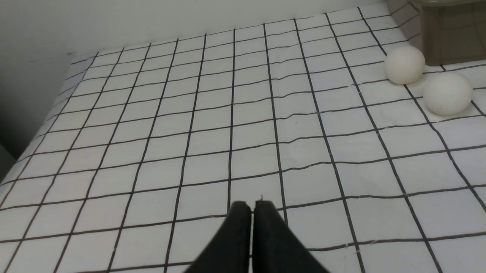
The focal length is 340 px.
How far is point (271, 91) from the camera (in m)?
0.412
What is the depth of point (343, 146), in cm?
32.4
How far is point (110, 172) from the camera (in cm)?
36.0
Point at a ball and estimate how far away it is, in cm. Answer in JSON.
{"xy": [405, 60], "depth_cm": 35.9}
